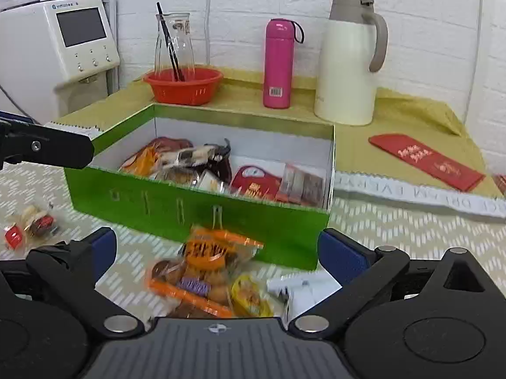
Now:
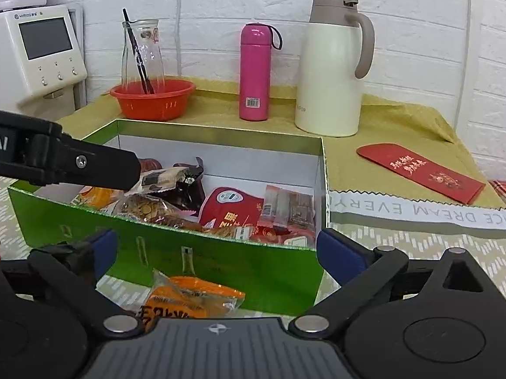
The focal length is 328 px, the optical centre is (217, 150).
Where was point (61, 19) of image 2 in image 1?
[96, 9]
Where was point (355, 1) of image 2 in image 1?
[371, 1]
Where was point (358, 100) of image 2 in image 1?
[373, 93]
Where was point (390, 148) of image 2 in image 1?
[399, 138]
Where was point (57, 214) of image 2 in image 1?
[108, 181]
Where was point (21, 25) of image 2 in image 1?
[58, 15]
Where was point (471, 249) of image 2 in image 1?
[462, 229]
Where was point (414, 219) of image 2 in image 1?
[413, 200]
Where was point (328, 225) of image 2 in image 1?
[331, 193]
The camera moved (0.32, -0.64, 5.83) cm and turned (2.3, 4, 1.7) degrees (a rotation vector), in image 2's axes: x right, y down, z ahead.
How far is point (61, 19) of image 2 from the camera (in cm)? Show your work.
Same point in image 1: (96, 9)
Lens distortion: too large to triangulate
Depth by eye ≈ 74.6 cm
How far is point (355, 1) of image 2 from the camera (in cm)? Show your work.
Same point in image 1: (371, 1)
Lens distortion: too large to triangulate
Depth by eye ≈ 49.3 cm
